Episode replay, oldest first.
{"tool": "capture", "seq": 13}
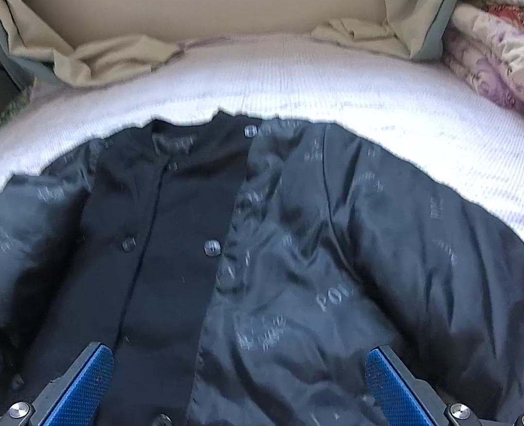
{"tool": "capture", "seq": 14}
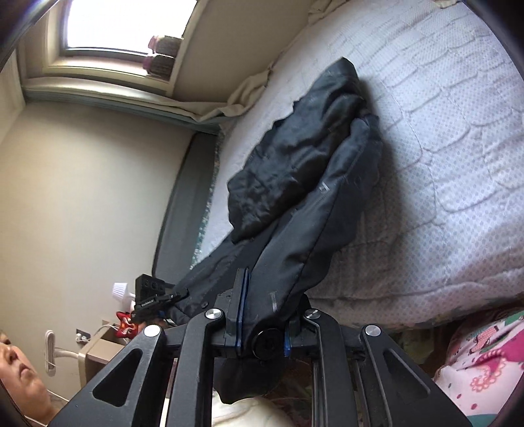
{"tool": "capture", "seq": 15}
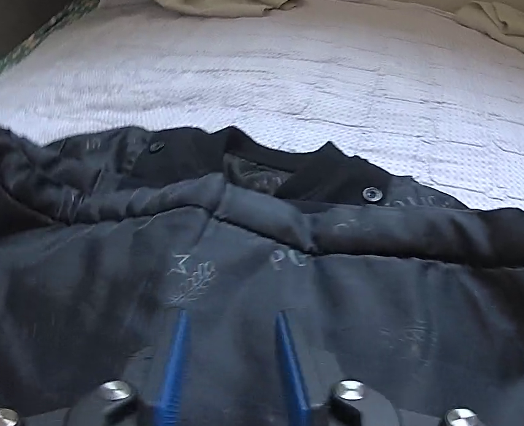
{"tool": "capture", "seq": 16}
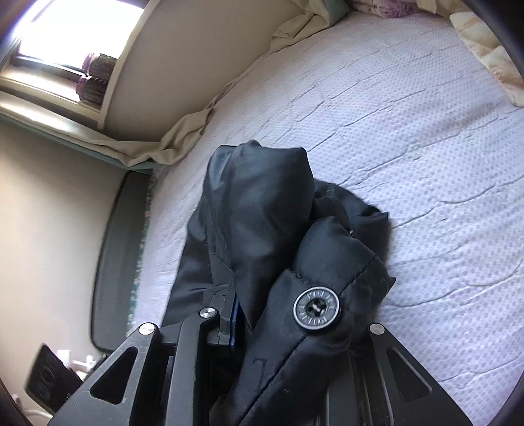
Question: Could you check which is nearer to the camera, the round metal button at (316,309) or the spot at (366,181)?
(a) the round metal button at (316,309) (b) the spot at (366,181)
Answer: (a)

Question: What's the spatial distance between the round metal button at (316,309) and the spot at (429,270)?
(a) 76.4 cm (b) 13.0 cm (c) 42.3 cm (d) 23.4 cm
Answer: (b)

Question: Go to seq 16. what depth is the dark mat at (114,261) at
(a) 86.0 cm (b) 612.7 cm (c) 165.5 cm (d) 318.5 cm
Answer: (a)

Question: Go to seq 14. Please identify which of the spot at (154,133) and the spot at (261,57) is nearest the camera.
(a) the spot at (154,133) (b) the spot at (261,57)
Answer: (b)

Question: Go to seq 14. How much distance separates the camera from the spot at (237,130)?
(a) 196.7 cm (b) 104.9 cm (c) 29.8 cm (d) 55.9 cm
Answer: (b)

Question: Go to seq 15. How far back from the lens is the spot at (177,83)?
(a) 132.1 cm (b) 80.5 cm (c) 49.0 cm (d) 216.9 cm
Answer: (c)

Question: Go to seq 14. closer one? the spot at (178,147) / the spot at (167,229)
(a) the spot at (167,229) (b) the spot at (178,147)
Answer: (a)

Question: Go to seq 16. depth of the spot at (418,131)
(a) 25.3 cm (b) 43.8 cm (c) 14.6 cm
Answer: (c)

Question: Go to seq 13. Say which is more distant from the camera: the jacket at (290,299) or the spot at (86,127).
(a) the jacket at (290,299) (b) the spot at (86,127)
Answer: (b)

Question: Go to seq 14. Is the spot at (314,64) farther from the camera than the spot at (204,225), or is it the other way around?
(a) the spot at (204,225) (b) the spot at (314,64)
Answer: (a)

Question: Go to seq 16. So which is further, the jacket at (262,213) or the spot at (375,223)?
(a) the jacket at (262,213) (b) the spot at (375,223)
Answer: (b)

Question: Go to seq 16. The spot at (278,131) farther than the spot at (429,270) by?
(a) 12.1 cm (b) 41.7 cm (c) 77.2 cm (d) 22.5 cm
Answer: (d)

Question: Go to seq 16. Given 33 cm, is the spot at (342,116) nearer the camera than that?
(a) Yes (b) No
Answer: (a)

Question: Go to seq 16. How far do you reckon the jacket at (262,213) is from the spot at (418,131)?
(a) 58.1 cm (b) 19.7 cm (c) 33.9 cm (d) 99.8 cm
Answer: (b)

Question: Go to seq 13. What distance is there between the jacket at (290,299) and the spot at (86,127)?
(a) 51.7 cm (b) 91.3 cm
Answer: (a)

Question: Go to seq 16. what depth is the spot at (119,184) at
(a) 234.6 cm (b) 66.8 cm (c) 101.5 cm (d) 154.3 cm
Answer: (c)

